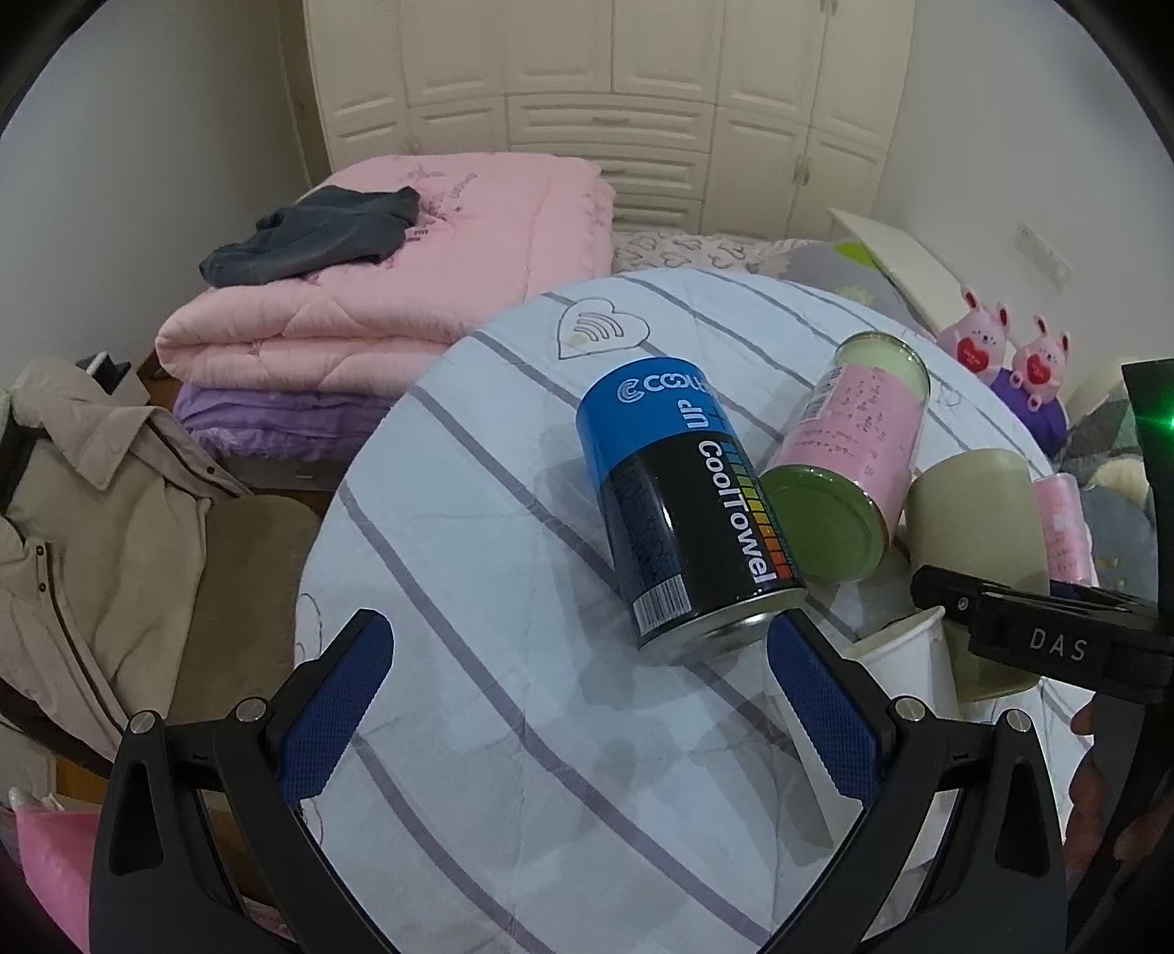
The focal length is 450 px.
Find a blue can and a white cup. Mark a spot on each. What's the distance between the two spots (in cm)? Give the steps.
Blue can: pixel (703, 561), depth ≈ 13.3 cm
White cup: pixel (907, 657), depth ≈ 10.0 cm
Difference in the image plane ≈ 6.6 cm
Depth difference = 13.3 - 10.0 = 3.3 cm
Straight-line distance = √(difference in the image plane² + depth difference²) = √(6.6² + 3.3²) = 7.4 cm
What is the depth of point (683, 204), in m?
1.554
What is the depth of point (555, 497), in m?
0.211
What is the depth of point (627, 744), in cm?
14.7
